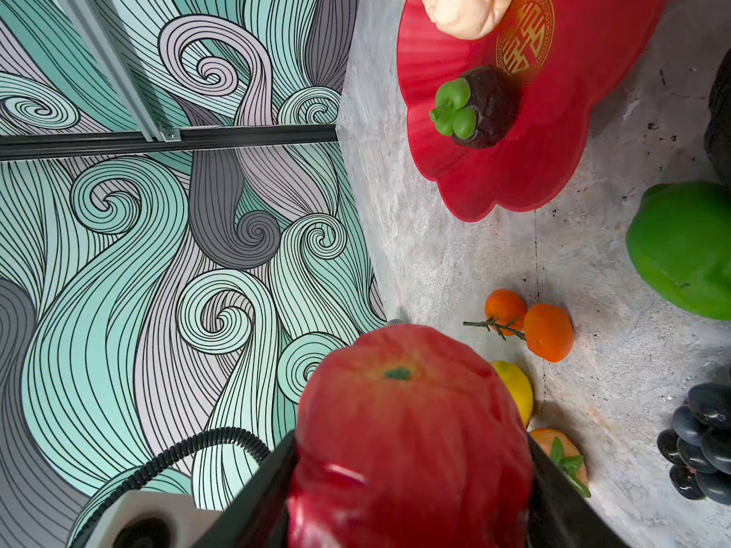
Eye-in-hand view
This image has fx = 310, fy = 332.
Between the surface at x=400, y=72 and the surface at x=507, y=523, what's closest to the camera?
The surface at x=507, y=523.
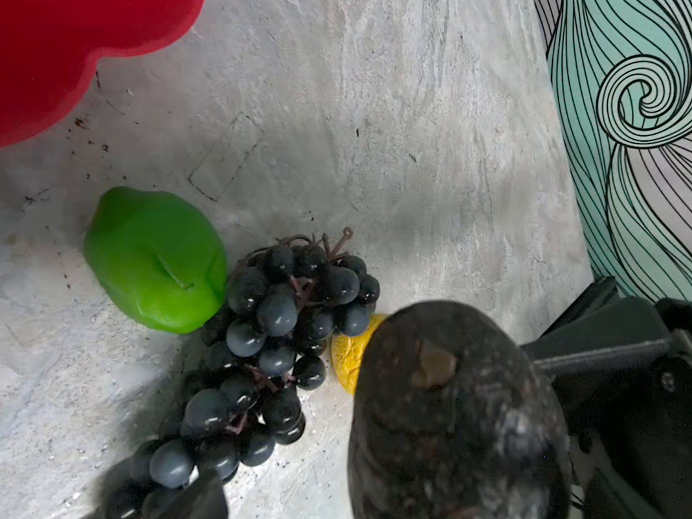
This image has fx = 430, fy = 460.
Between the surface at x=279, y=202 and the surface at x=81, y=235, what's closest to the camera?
The surface at x=81, y=235.
